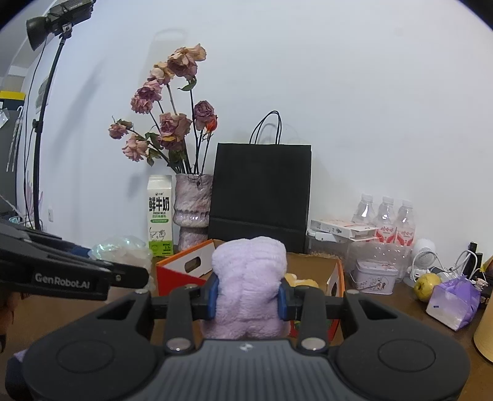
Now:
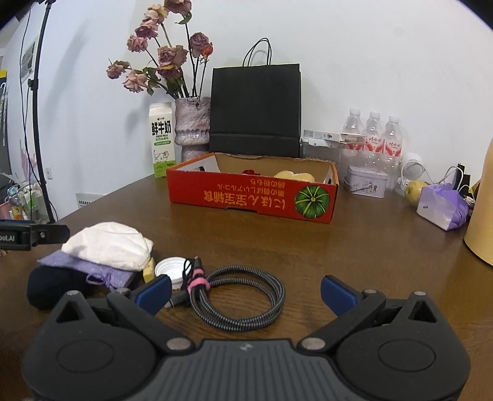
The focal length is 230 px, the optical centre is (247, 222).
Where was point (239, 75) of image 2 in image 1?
[245, 153]
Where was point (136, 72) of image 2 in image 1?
[137, 139]
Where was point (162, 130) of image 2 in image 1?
[160, 206]
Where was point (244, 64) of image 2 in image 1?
[251, 140]
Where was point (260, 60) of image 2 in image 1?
[269, 135]
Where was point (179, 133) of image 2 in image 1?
[178, 212]
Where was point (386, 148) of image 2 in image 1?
[398, 238]
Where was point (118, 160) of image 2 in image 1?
[117, 223]
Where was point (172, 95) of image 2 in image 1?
[173, 168]
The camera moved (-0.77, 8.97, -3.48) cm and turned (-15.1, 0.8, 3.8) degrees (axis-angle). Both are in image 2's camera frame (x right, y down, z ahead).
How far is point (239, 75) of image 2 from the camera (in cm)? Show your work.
Match in image 1: (245, 153)
Lens distortion: too large to triangulate
Depth ≈ 53.1 cm
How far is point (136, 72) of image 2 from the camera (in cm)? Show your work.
Match in image 1: (137, 139)
Lens distortion: too large to triangulate
Depth ≈ 49.3 cm
